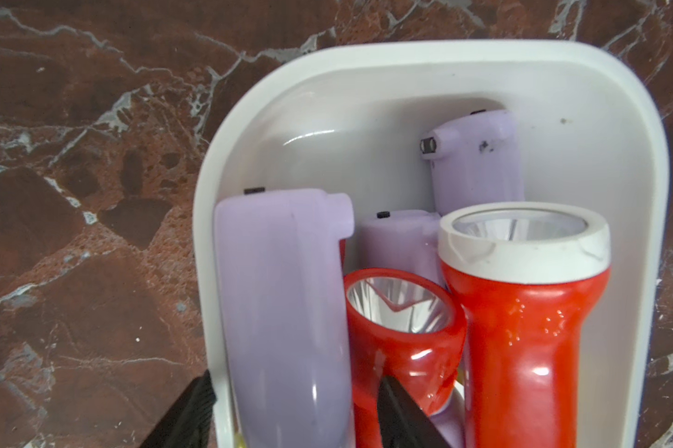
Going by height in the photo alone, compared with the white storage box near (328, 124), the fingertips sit lower.
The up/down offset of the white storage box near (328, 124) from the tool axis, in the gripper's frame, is 58 millimetres up.
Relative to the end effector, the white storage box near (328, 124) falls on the right.
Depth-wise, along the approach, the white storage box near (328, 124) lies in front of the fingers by 86 millimetres.
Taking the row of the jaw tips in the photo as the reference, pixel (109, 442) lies below it.
